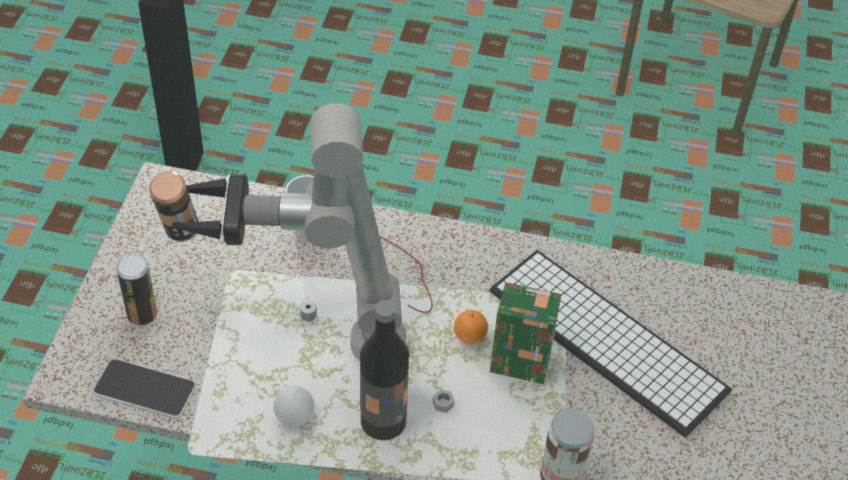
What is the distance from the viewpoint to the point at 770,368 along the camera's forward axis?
87.42 inches

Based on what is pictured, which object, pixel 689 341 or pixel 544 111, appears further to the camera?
pixel 544 111

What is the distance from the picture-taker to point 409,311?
2.27 metres

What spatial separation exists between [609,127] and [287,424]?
2117 mm

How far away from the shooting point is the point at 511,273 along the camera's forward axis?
91.36 inches

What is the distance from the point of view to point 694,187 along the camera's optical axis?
3.78 metres

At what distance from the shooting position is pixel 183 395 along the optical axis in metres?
2.13

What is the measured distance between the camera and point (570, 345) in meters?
2.22

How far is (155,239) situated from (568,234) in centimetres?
156.5

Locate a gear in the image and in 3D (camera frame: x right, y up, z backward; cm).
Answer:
[308,310], at (-20.0, -12.2, -223.7)

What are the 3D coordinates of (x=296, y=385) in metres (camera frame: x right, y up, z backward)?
(-0.208, -0.237, -2.099)

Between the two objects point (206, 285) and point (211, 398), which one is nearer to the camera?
point (211, 398)

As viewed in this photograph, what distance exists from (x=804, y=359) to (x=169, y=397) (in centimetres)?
108.7

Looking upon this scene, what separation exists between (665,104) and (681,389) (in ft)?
6.54

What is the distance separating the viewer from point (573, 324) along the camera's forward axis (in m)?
2.25

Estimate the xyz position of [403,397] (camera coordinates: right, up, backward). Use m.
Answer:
(-0.032, -0.248, -2.032)

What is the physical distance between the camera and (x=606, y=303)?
2279mm

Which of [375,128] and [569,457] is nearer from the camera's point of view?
[569,457]

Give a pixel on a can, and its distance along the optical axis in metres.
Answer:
(173, 204), 1.864 metres
